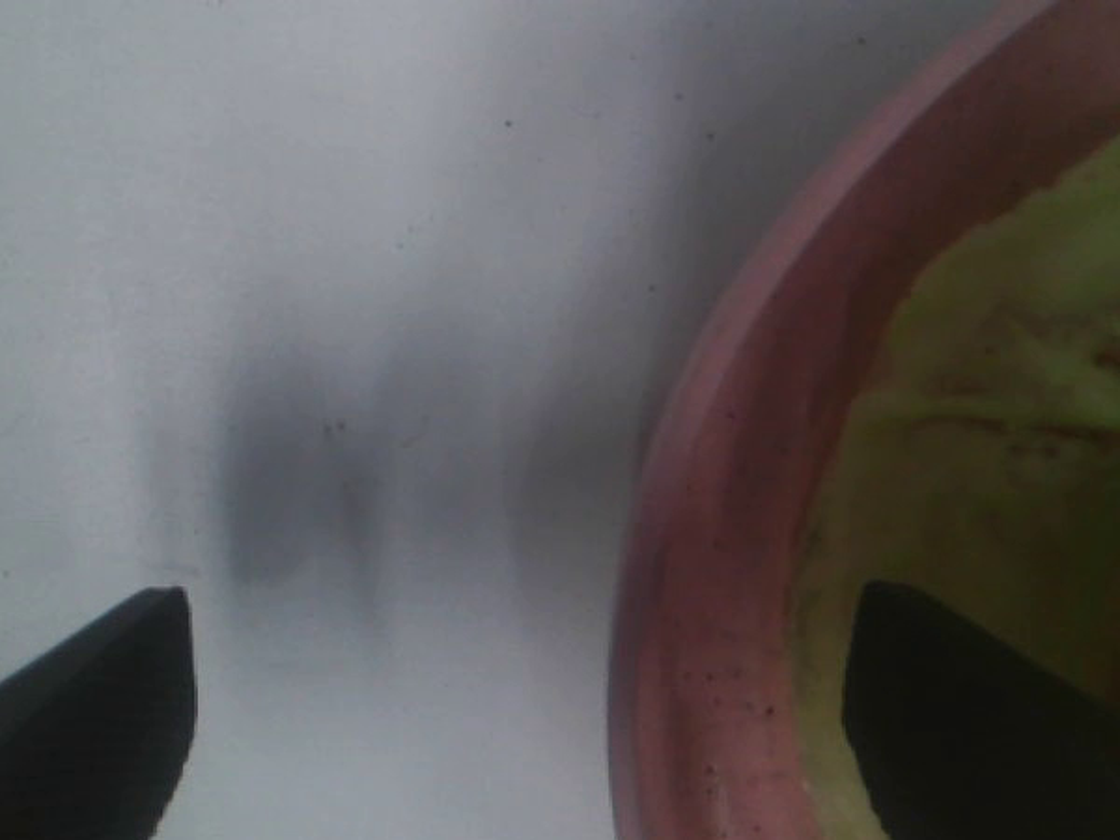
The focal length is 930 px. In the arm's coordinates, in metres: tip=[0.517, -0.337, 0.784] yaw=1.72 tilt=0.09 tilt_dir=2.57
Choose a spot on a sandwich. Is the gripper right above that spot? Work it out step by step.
Sandwich: pixel (982, 430)
Going straight down, the gripper lands at: (513, 592)
Gap right in the image ≈ 0.058 m
Gap up in the image ≈ 0.030 m
Image right, in the arm's axes = (cos(yaw), sin(yaw)) = (cos(1.72), sin(1.72)) = (-0.149, 0.989)
Image up, in the arm's axes = (-sin(yaw), cos(yaw)) = (-0.989, -0.149)
Move = gap right × image right + gap up × image up = 0.058 × (-0.149, 0.989) + 0.030 × (-0.989, -0.149) = (-0.038, 0.053) m
New position = tip + move = (0.517, -0.337) + (-0.038, 0.053) = (0.479, -0.284) m
Distance to move = √((-0.038)² + 0.053²) = 0.065 m
Lined up (within 0.02 m)? 0.065 ≥ 0.02, so no
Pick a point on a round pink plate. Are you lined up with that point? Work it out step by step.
Round pink plate: pixel (710, 562)
Going straight down, the gripper lands at: (513, 592)
Gap right in the image ≈ 0.026 m
Gap up in the image ≈ 0.009 m
Image right, in the arm's axes = (cos(yaw), sin(yaw)) = (cos(1.72), sin(1.72)) = (-0.149, 0.989)
Image up, in the arm's axes = (-sin(yaw), cos(yaw)) = (-0.989, -0.149)
Move = gap right × image right + gap up × image up = 0.026 × (-0.149, 0.989) + 0.009 × (-0.989, -0.149) = (-0.013, 0.024) m
New position = tip + move = (0.517, -0.337) + (-0.013, 0.024) = (0.504, -0.313) m
Distance to move = √((-0.013)² + 0.024²) = 0.027 m
Lined up (within 0.02 m)? 0.027 ≥ 0.02, so no
